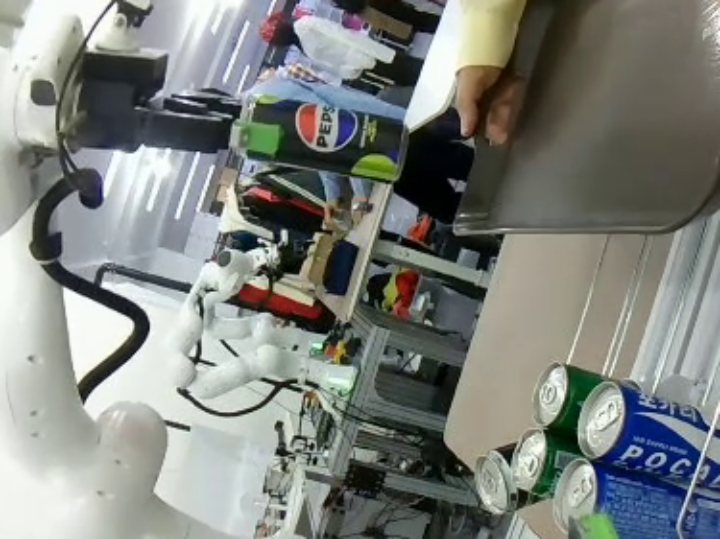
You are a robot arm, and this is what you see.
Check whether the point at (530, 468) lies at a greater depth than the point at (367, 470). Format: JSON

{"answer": false}

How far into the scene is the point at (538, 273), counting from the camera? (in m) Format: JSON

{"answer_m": 1.200}

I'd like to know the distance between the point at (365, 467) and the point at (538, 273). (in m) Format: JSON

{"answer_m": 2.421}

